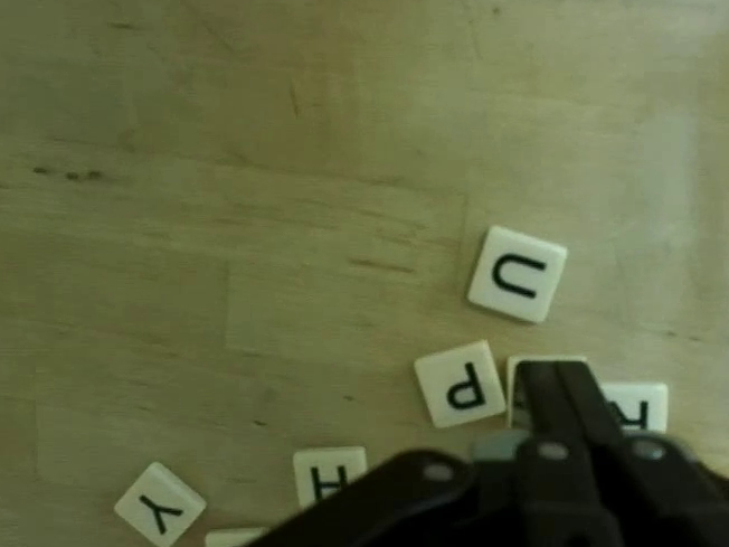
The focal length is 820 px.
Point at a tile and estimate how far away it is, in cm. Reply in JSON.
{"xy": [162, 505], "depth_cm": 21.9}
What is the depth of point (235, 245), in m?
0.20
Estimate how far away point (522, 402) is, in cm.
15.5
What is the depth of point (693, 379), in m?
0.20
